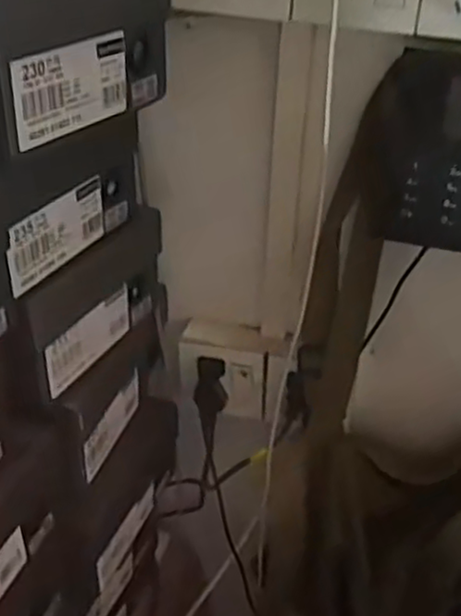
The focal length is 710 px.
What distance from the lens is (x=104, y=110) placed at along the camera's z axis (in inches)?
17.43

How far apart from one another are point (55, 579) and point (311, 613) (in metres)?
0.421

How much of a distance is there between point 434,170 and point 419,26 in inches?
3.75

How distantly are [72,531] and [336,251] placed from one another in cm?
30.4

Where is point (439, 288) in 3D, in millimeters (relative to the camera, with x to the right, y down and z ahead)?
(196, -18, 663)

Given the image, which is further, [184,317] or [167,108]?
[184,317]

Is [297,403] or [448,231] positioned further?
[297,403]

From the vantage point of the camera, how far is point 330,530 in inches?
28.21

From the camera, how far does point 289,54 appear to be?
524 mm

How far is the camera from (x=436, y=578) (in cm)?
70.0

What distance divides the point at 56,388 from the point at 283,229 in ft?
0.780

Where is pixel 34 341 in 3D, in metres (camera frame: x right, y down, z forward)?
(-0.129, 0.022, 0.474)

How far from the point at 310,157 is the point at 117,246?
0.169 metres

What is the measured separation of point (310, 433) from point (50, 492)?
24.0 cm

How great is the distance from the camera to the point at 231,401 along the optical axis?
697 mm

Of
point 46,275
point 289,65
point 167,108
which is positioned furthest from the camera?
point 167,108

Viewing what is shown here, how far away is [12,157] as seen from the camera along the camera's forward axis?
0.385m

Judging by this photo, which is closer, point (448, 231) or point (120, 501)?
point (448, 231)

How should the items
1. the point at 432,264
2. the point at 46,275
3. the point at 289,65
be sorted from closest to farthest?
the point at 46,275
the point at 289,65
the point at 432,264

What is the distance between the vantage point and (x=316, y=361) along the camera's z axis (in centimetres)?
62.5

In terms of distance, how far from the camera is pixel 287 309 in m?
0.660

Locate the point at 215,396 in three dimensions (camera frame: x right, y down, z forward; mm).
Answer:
(-15, 86, 696)

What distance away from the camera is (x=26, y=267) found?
17.55 inches
